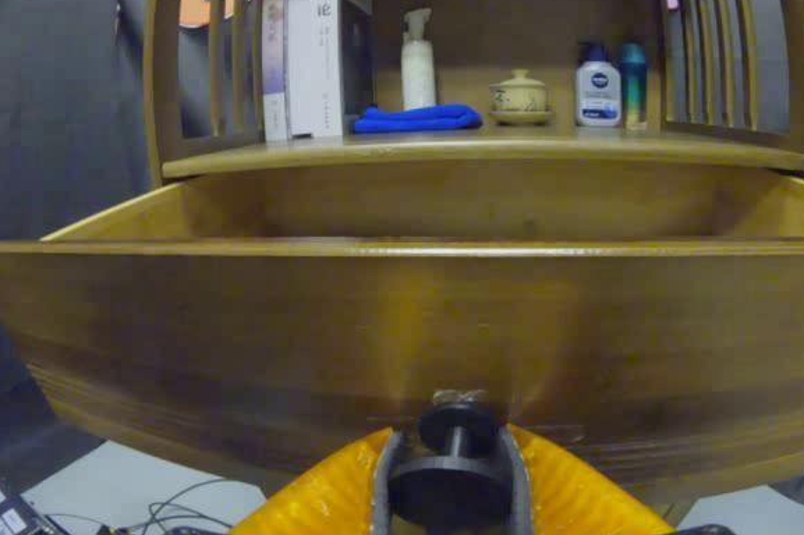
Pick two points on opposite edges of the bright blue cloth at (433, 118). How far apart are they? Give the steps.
Physical span ~ 14.4 cm
Opposite edges: (355, 120), (481, 118)
Span in pixels = sqrt((481 - 355)**2 + (120 - 118)**2) = 126 px
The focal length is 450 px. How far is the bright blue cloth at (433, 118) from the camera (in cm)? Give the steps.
Depth = focal length * physical span / span in pixels = 450 * 14.4 / 126 = 51.4 cm
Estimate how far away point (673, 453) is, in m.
0.155
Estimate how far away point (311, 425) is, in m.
0.151
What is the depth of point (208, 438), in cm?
15.5
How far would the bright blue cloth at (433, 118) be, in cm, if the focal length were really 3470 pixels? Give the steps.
Depth = focal length * physical span / span in pixels = 3470 * 14.4 / 126 = 396.6 cm
